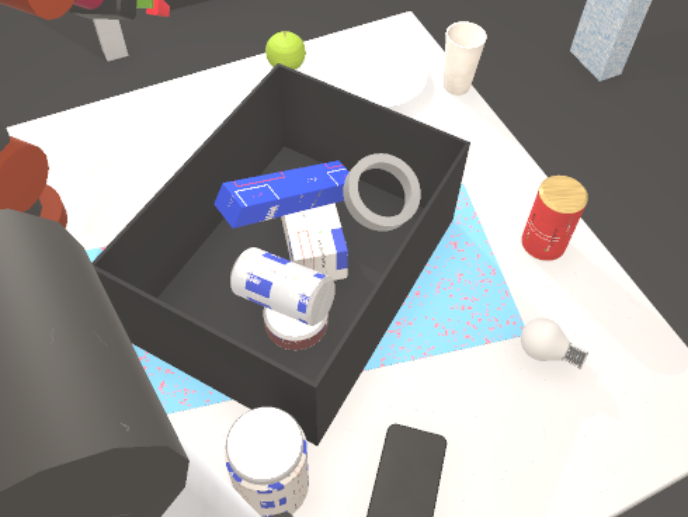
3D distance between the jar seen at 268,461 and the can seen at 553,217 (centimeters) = 49.7
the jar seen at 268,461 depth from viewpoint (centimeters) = 76.6
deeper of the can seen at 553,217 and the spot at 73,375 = can seen at 553,217
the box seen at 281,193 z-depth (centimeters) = 92.4
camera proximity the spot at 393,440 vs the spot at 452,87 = spot at 393,440
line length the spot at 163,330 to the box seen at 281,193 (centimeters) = 21.6
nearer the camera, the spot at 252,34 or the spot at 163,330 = spot at 163,330
